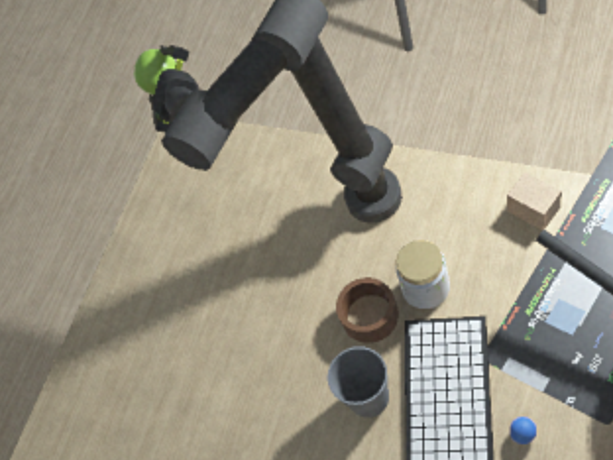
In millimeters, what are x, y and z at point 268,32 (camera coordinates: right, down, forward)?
(-48, -255, 1176)

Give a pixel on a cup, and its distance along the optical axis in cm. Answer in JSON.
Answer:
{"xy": [360, 380], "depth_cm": 137.9}

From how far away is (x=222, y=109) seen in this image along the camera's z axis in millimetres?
1208

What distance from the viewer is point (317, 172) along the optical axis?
5.269 feet

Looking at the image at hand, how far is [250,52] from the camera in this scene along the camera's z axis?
120.3cm

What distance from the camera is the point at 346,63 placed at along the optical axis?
2.517 metres

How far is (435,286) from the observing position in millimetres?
1359

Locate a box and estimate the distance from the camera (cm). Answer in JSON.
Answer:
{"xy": [533, 201], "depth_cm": 141.6}

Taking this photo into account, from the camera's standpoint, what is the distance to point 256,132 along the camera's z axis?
5.514 feet

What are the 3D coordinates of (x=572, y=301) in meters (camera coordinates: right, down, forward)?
(0.420, 0.113, 1.374)

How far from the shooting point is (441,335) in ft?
4.526

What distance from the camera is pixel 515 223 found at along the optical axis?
57.67 inches

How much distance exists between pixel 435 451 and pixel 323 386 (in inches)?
8.33
